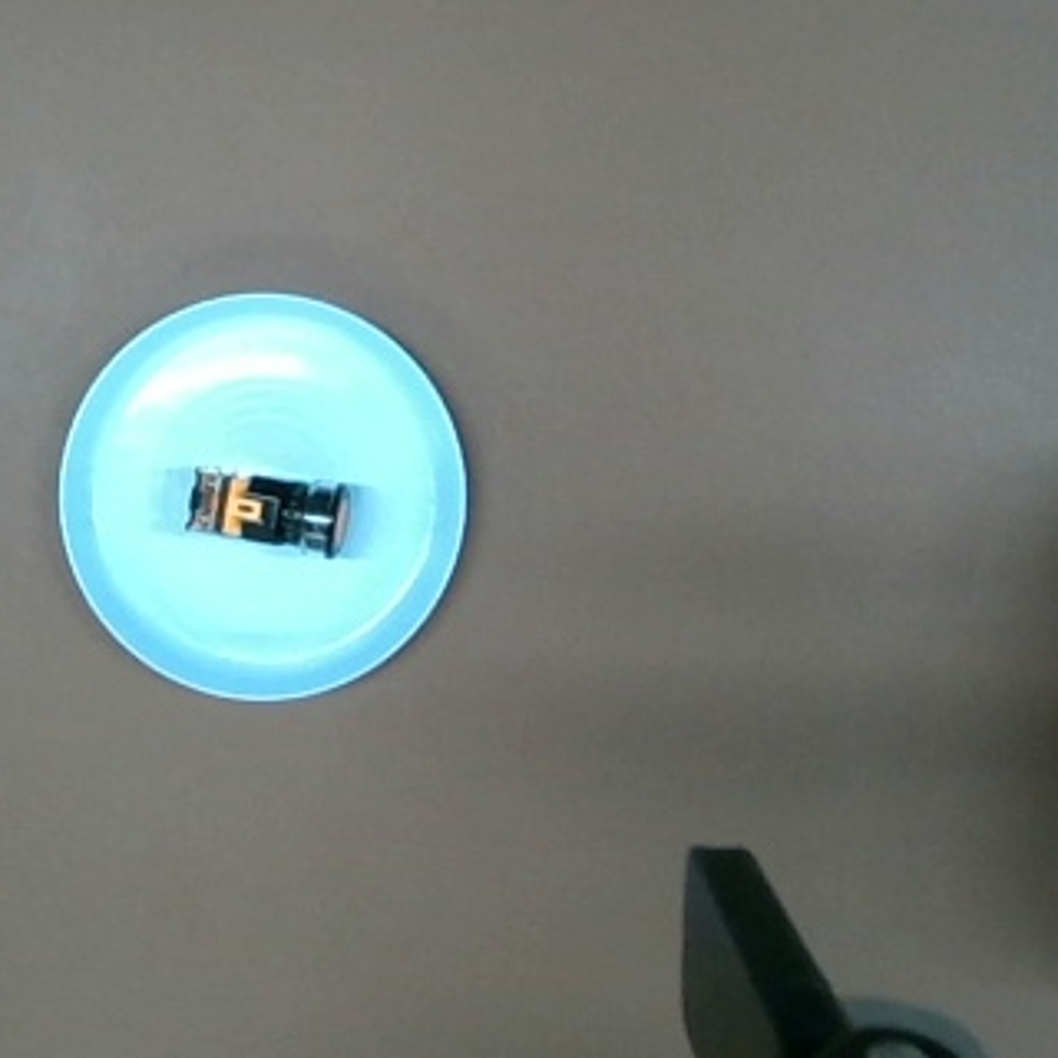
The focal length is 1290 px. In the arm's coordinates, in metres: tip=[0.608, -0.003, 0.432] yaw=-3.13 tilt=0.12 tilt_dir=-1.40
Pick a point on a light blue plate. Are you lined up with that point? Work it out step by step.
Light blue plate: at (256, 385)
Spot straight below the gripper: (387, 598)
Gap right in the image ≈ -0.059 m
Gap up in the image ≈ 0.100 m
Image right, in the arm's axes = (cos(yaw), sin(yaw)) = (cos(-3.13), sin(-3.13)) = (-1.000, -0.012)
Image up, in the arm's axes = (-sin(yaw), cos(yaw)) = (0.012, -1.000)
Move = gap right × image right + gap up × image up = -0.059 × (-1.000, -0.012) + 0.100 × (0.012, -1.000) = (0.060, -0.099) m
Goal = tip + move = (0.608, -0.003) + (0.060, -0.099) = (0.668, -0.102) m
Length of the move = √(0.060² + (-0.099)²) = 0.116 m
Lined up (within 0.02 m)? 0.116 ≥ 0.02, so no
